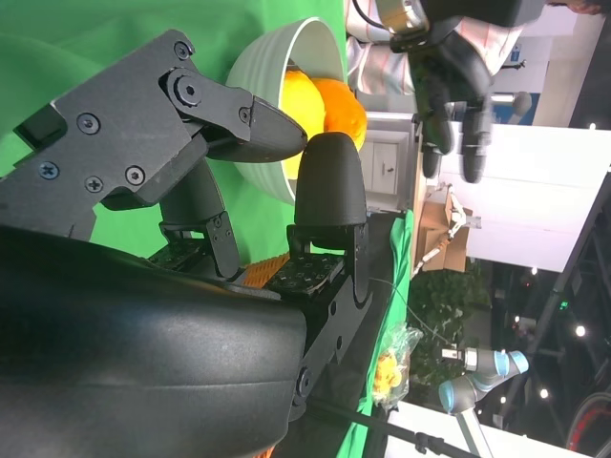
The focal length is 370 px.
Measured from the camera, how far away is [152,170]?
0.10 metres

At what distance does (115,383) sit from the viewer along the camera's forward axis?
0.07m

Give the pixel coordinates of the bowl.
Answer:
(272,57)

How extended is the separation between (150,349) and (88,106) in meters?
0.06

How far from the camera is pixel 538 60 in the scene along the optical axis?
3689 millimetres

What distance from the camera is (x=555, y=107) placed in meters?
3.83

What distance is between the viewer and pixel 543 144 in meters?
1.96

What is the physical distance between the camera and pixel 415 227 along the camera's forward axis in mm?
2072

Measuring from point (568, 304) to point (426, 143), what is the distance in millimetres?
4714

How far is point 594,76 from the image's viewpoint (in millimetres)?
3600

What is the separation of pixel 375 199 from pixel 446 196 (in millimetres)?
432

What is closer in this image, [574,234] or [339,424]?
[339,424]

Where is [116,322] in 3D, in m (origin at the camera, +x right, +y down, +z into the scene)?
(-0.036, 0.017, 0.068)

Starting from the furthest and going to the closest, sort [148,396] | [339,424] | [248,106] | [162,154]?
[339,424] → [248,106] → [162,154] → [148,396]

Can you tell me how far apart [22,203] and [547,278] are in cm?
498.2

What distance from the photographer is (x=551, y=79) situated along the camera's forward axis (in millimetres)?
3727

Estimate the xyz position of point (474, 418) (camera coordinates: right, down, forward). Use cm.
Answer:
(63.9, 74.4, 143.4)

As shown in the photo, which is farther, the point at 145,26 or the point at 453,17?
the point at 453,17
